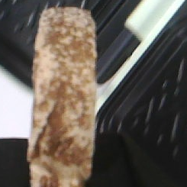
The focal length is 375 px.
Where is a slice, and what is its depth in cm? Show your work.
Pixel: (63, 117)
Edges: (31, 128), (95, 132)
Size in the image = √((95 - 31)² + (132 - 128)²) = 64 px
Actual size ≈ 1.6 cm
Distance = focal length · actual size / size in the image = 375 · 1.6 / 64 = 9.4 cm
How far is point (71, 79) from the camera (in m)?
0.10
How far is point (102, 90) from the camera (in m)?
0.30
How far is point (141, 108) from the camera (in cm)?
26.4
